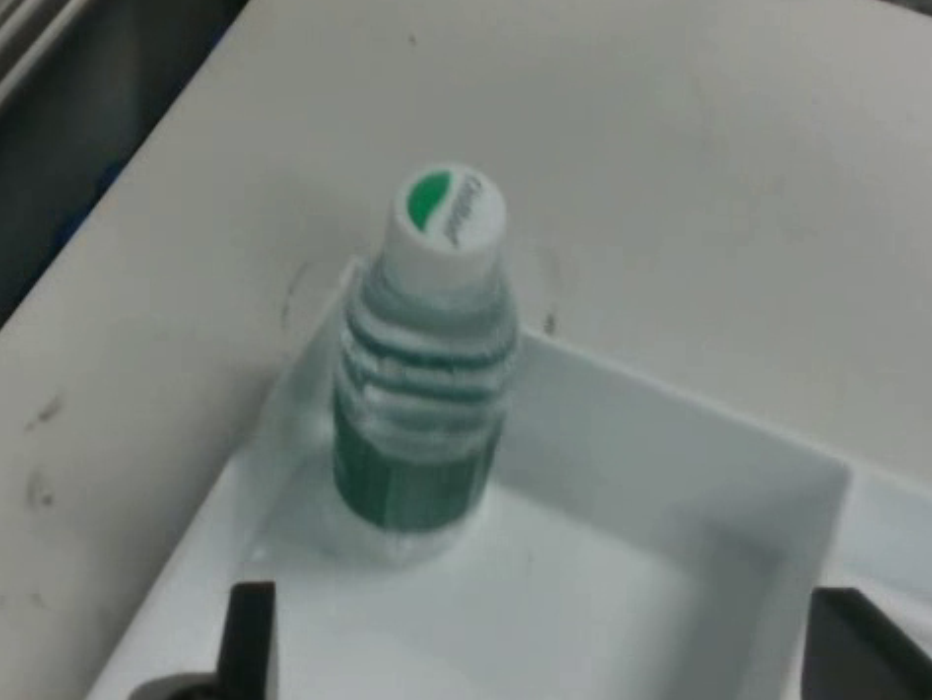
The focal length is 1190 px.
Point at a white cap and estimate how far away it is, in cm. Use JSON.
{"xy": [446, 225], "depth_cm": 34.4}
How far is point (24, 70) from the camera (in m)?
0.601
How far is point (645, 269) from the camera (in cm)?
53.9
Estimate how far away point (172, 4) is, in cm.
80.7
